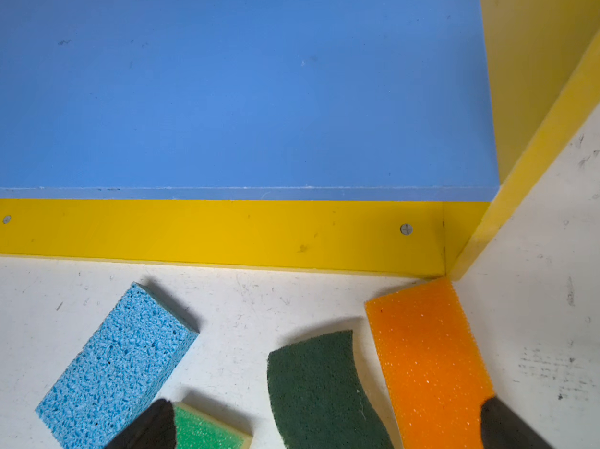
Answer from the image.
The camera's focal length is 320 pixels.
Query: Suppose the orange sponge at x=439, y=385 got nudged directly toward the light blue sponge at x=106, y=387. Would it move to the right or left in the image?
Result: Left
Query: If the dark-green sponge at x=330, y=427 rolls and bumps the orange sponge at x=439, y=385, does the orange sponge at x=439, y=385 get pushed left or right as the camera sees it?
Result: Right
Query: Reading the objects left to right like words in a sentence, does the light blue sponge at x=106, y=387 come before or after the dark-green sponge at x=330, y=427?
Result: Before
